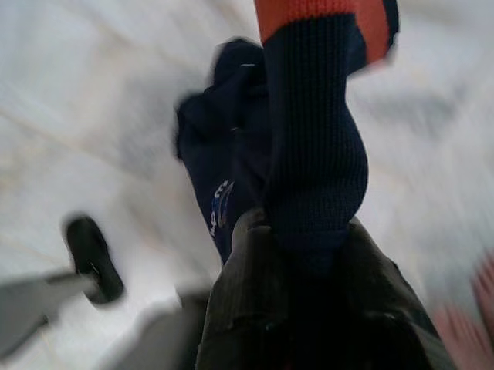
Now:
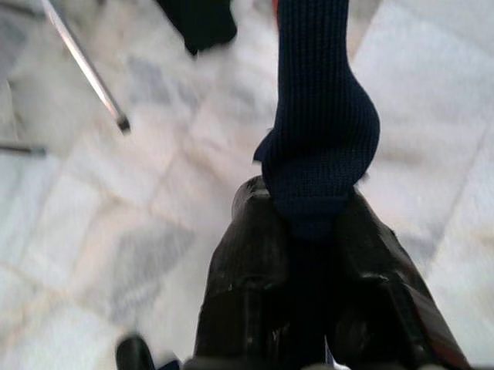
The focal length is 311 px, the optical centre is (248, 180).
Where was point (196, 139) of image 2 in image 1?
out of view
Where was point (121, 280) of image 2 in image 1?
[129, 125]
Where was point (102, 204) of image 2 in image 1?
[99, 41]
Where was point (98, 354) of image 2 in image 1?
[109, 199]
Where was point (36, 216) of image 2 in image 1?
[15, 51]
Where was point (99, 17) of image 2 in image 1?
out of view
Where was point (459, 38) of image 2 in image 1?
out of view
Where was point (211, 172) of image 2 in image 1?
[229, 9]
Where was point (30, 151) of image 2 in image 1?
out of view
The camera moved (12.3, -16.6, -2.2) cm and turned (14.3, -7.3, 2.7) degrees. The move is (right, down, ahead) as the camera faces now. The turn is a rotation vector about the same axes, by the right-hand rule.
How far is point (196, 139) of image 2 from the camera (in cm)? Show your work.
Match in image 1: out of view, so can't triangulate
Estimated depth ≈ 76.5 cm
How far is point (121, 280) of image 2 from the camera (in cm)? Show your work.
Match in image 1: (129, 125)
Lens distortion: small
Without the rotation = (129, 125) rotated by (-14.3, 7.3, -2.7) degrees = (173, 208)
Shift in y = 208 - 280 = -72 px
Pixels from centre = 208 - 180 = 28 px
Depth = (focal length · move down - pixels from centre · move ahead) / shift = (311 · (-16.6) - 28 · (-2.2)) / (-72) = (-5162.6 - (-61.6)) / (-72) = -5101 / (-72) = 70.8 cm
